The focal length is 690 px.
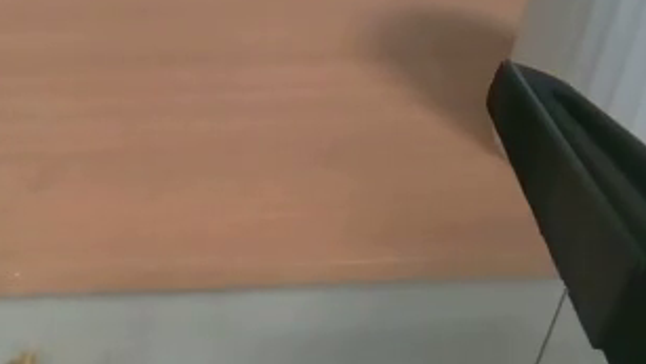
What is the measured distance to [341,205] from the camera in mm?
427

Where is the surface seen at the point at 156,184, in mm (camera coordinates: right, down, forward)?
(-106, 2, 427)

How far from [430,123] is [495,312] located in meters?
0.135

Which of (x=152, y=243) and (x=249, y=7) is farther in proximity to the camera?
(x=249, y=7)

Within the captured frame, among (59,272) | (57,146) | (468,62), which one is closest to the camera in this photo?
(59,272)

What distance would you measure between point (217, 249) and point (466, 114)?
222 mm

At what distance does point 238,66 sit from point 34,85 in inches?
6.45

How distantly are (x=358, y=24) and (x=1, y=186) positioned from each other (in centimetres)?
34.9

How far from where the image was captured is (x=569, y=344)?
1.601 feet

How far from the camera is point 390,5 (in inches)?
26.10

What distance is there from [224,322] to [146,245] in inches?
2.71

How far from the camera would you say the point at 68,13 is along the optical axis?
613mm

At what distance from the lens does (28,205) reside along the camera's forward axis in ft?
1.306

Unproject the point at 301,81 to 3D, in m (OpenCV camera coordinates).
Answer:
(-0.018, -0.079, 0.539)

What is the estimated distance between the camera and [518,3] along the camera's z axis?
0.684 m

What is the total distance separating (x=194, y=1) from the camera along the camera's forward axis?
0.649 metres

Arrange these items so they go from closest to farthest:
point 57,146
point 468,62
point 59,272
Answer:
point 59,272, point 57,146, point 468,62

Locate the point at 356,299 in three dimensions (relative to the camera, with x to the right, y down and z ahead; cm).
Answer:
(1.7, 6.8, 41.9)

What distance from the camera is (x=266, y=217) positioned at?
41.2cm

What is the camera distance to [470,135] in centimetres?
49.6

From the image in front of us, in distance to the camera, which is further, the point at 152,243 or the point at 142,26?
the point at 142,26
